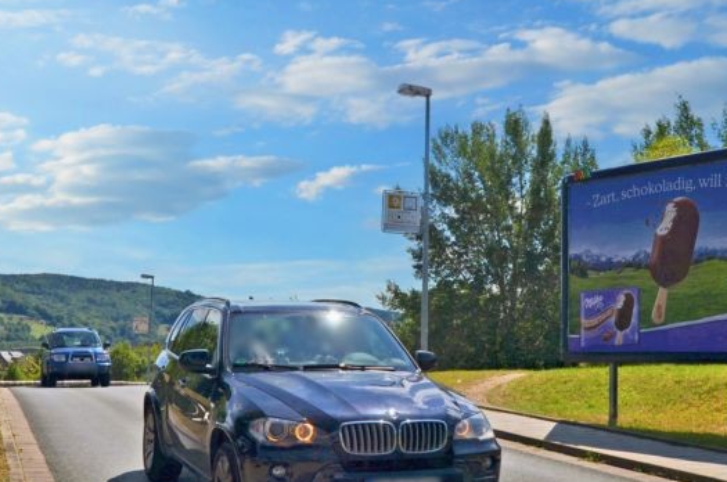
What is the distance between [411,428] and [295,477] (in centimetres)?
80

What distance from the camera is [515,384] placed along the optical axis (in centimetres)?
2207

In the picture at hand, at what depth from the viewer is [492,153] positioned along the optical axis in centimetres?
5660

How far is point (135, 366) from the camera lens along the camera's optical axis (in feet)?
239

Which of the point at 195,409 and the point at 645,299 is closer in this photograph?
the point at 195,409

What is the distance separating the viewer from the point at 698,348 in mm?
14977

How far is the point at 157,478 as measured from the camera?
9599 mm

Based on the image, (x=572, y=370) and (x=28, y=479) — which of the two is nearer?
(x=28, y=479)

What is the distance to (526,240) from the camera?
57.0 m

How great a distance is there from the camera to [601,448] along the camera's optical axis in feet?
40.5

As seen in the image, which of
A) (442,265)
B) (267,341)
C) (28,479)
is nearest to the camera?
(267,341)

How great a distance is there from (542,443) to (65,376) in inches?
819

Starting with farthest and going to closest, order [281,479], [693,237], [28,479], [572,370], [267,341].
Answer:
[572,370] > [693,237] > [28,479] > [267,341] > [281,479]

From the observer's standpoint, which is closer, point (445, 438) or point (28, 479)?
point (445, 438)

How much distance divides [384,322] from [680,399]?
398 inches

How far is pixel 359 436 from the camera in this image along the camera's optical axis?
20.7 ft

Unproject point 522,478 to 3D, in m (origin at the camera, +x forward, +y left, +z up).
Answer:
(10.38, -1.66, -2.47)

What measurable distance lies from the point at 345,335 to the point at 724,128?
60287mm

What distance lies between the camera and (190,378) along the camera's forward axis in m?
8.32

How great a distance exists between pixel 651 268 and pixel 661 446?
13.2ft

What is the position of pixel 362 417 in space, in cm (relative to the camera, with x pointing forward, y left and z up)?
(635, 1, -113)

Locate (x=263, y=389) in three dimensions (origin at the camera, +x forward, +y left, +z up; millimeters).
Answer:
(6894, 691, -1031)

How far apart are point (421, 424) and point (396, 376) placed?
99cm
